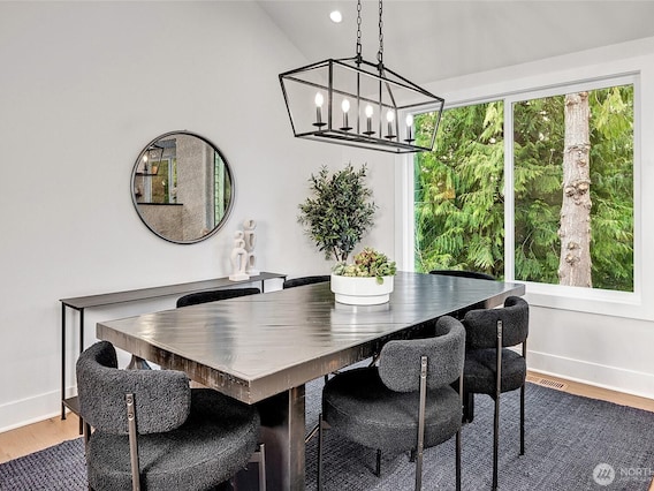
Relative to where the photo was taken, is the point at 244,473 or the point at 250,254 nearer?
the point at 244,473

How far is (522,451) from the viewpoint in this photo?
99.3 inches

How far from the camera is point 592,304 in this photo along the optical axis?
11.7ft

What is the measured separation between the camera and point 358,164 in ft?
16.5

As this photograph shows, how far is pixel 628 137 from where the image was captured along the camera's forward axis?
3497mm

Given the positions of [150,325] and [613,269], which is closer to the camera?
[150,325]

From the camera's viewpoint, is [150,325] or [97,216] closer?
[150,325]

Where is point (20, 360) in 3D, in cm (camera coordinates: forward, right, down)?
(298, -193, 72)

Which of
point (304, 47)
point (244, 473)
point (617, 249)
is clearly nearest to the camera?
point (244, 473)

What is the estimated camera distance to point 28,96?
2.93m

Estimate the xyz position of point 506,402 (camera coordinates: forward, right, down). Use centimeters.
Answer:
(321, 122, 107)

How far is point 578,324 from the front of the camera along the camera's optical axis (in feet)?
12.0

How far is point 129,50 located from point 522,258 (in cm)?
352

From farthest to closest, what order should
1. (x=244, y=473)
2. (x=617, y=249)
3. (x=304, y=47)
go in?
(x=304, y=47), (x=617, y=249), (x=244, y=473)

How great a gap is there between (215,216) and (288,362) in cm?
268

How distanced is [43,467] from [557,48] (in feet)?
14.3

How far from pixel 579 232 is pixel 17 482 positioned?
4.04 m

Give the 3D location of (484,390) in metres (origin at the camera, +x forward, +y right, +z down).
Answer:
(2.33, 0.78, 0.72)

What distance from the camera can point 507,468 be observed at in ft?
7.84

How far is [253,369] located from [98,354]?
606 mm

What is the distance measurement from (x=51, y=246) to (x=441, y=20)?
10.9 ft

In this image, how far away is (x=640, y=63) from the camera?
327cm

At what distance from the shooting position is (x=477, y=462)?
2.45 m
